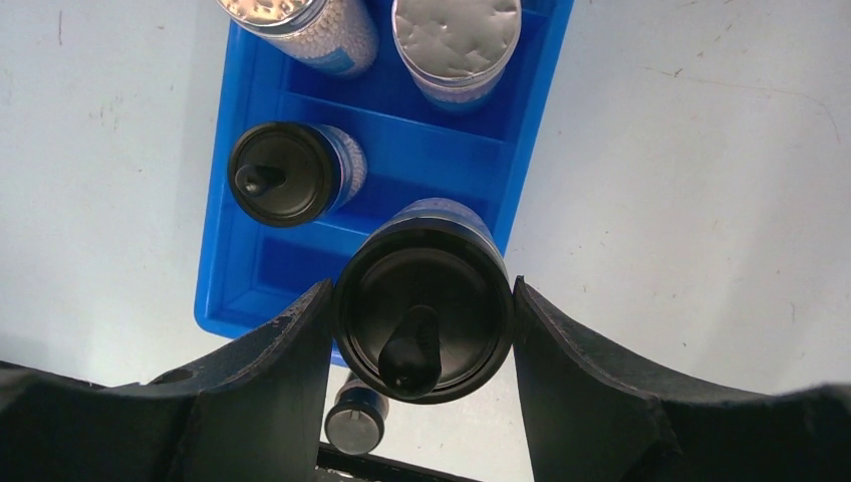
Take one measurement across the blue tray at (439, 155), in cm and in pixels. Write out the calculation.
Physical size ≈ 20.1 cm
Edges: (212, 168), (526, 168)
Size in the image = 526 - 212 = 314 px
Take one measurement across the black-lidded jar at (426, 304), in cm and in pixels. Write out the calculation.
Physical size ≈ 6.0 cm
Edges: (339, 349), (504, 266)
Size in the image = sqrt((504 - 339)^2 + (349 - 266)^2) = 185 px
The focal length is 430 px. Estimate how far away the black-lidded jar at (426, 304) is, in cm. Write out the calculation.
Depth = focal length * physical size / size in the image = 430 * 6.0 / 185 = 13.9 cm
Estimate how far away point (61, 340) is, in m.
0.408
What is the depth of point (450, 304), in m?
0.139
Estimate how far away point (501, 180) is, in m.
0.303
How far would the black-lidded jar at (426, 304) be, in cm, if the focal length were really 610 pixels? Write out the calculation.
Depth = focal length * physical size / size in the image = 610 * 6.0 / 185 = 19.8 cm
